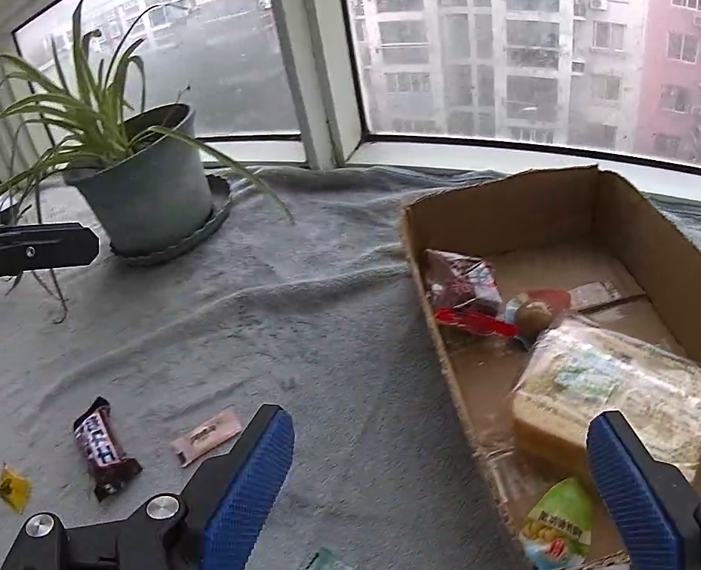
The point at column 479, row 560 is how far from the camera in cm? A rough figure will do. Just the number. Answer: 19
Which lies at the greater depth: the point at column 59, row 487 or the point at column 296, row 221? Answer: point at column 296, row 221
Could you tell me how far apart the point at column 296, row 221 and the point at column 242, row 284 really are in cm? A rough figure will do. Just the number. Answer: 9
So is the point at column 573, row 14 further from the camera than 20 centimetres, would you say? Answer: yes
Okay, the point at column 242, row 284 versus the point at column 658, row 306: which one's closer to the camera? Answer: point at column 658, row 306
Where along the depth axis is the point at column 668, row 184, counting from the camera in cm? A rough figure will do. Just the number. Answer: 35
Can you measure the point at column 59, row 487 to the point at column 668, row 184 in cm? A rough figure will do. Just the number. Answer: 57
